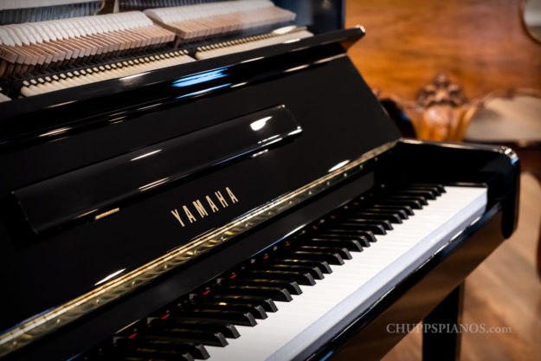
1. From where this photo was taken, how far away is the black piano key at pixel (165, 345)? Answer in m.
0.773
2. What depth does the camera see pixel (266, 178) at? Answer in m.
0.975
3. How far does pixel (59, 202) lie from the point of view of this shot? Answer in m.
0.800
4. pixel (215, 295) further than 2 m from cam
nope
